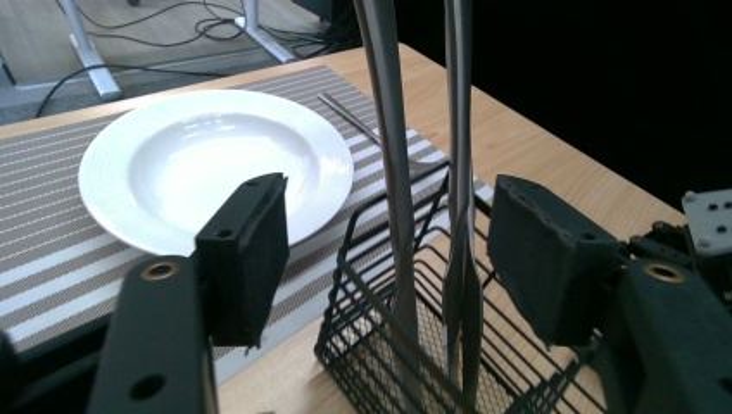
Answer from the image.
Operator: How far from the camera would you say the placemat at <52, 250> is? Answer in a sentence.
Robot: The image puts the placemat at <52, 250> at a depth of 26.5 cm.
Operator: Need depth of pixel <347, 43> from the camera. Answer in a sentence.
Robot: The estimated depth of pixel <347, 43> from the camera is 202.5 cm.
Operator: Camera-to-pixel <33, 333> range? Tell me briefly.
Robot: The camera sees pixel <33, 333> at a depth of 22.6 cm.
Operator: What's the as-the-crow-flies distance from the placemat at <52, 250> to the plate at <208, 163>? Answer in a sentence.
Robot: Measured in 3D, the distance from the placemat at <52, 250> to the plate at <208, 163> is 13.2 cm.
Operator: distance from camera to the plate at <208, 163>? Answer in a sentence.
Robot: The image puts the plate at <208, 163> at a depth of 34.3 cm.
